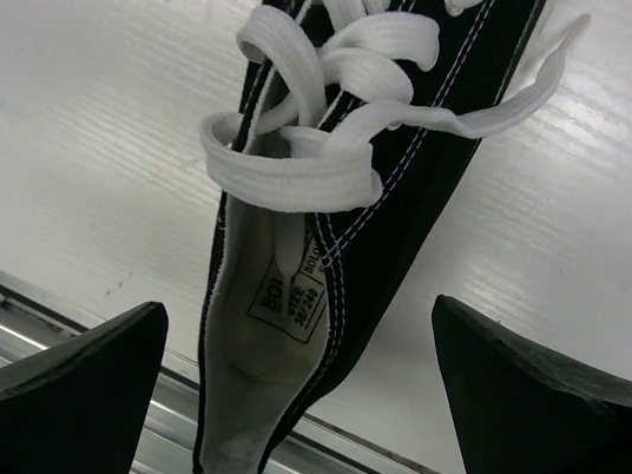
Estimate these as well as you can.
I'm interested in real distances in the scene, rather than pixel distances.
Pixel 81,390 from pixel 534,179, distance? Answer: 158 millimeters
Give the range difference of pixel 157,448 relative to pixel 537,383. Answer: 144 millimeters
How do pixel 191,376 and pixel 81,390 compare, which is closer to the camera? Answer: Pixel 81,390
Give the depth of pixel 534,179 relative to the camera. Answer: 171 millimeters
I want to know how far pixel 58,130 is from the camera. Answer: 190 millimeters
